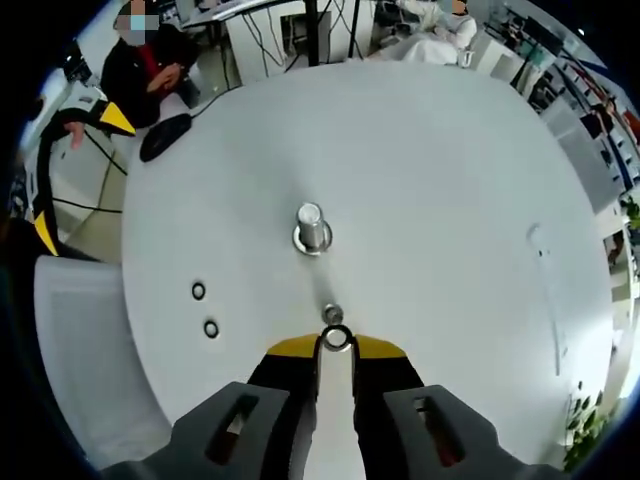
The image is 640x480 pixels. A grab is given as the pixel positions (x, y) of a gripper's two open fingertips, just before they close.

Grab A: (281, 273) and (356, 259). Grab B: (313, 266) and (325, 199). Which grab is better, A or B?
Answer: B

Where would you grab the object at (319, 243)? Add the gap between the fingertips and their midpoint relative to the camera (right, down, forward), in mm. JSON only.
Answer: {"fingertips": [[281, 227], [342, 237]], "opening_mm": 49, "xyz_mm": [-12, -10, 167]}

